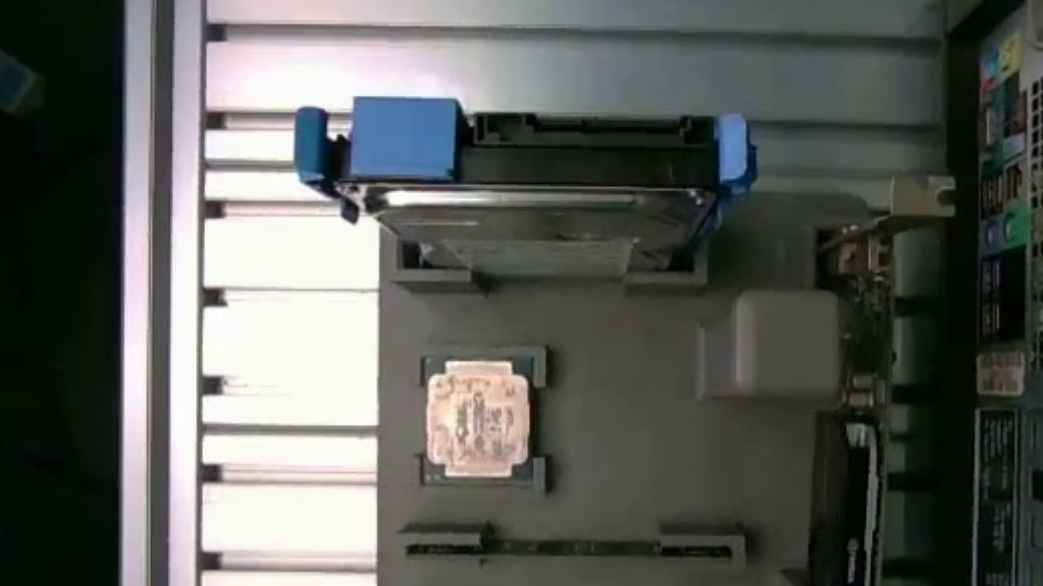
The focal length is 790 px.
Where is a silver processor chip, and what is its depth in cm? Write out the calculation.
Pixel: (478, 402)
Edge pixels: (478, 362), (478, 476)
Apparent span = 476 − 362 = 114 px
True span ≈ 4.9 cm
Distance from the camera = focal length × true span / apparent span = 790 × 4.9 / 114 = 34.0 cm
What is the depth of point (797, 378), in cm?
21.4
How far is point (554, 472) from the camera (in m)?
0.35
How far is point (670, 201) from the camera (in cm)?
21.0
